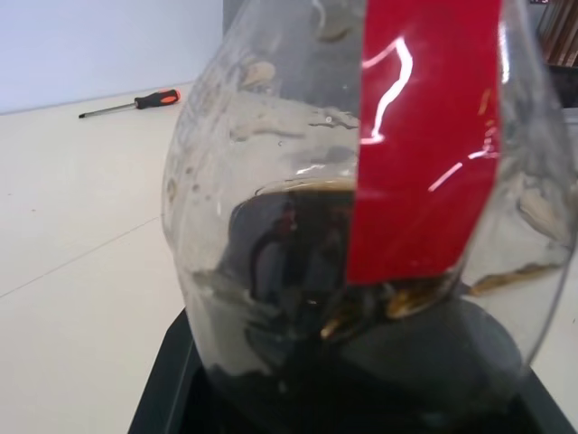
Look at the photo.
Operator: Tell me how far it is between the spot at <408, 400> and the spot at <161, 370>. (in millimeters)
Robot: 48 mm
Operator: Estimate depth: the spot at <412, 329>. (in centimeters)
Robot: 7.8 cm
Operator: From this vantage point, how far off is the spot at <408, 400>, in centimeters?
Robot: 6.5 cm
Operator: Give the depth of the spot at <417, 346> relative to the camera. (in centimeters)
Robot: 7.4 cm
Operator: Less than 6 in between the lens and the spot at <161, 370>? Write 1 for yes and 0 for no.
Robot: 1
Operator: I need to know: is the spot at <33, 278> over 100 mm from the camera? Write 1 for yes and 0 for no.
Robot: 1
